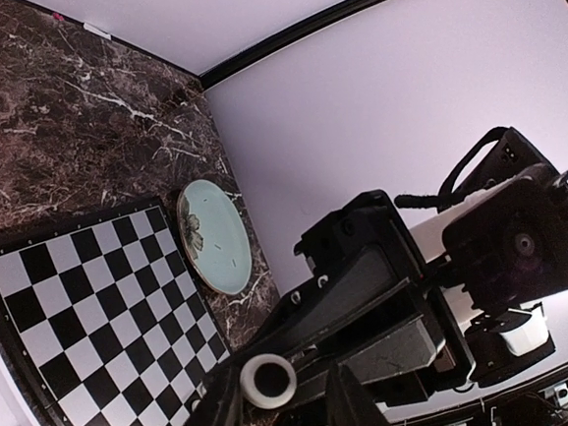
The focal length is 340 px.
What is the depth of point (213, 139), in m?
0.713
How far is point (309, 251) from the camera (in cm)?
17.8
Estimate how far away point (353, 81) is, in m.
0.724
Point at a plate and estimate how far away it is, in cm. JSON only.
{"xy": [213, 235], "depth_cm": 55.5}
